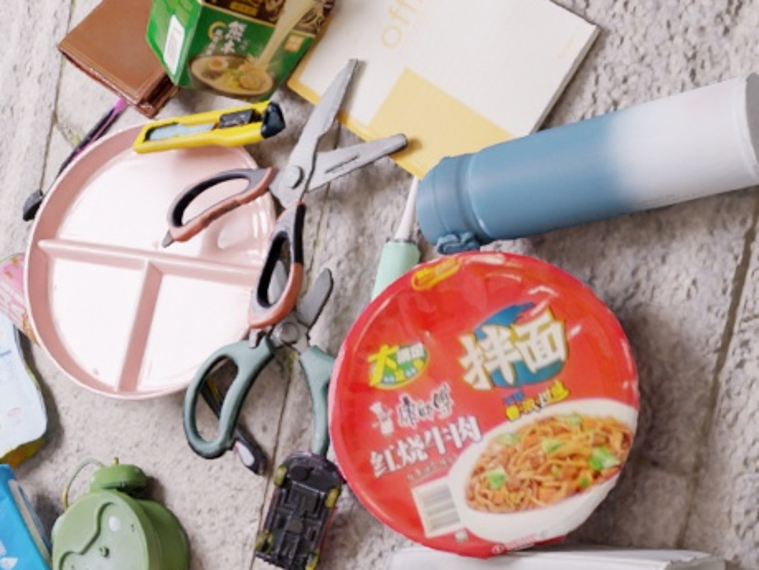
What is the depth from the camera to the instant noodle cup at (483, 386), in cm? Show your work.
Opposite edges: (328, 404), (640, 404)
Actual size parallel to the image plane ≈ 19.7 cm
Size in pixels = 640 − 328 = 312 px
Focal length ≈ 1510 px
Distance from the camera = focal length × actual size ÷ size in pixels = 1510 × 19.7 ÷ 312 = 95.3 cm
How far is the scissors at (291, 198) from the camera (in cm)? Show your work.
Opposite edges: (168, 235), (362, 63)
Actual size parallel to the image plane ≈ 18.9 cm
Size in pixels = √((362 − 168)² + (235 − 63)²) = 259 px
Distance from the camera = focal length × actual size ÷ size in pixels = 1510 × 18.9 ÷ 259 = 110.2 cm
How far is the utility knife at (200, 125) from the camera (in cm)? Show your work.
Opposite edges: (133, 146), (285, 120)
Actual size parallel to the image plane ≈ 11.6 cm
Size in pixels = √((285 − 133)² + (146 − 120)²) = 154 px
Distance from the camera = focal length × actual size ÷ size in pixels = 1510 × 11.6 ÷ 154 = 113.7 cm
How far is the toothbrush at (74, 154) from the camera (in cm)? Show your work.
Opposite edges: (124, 98), (22, 218)
Actual size parallel to the image plane ≈ 13.7 cm
Size in pixels = √((124 − 22)² + (218 − 98)²) = 157 px
Distance from the camera = focal length × actual size ÷ size in pixels = 1510 × 13.7 ÷ 157 = 131.8 cm
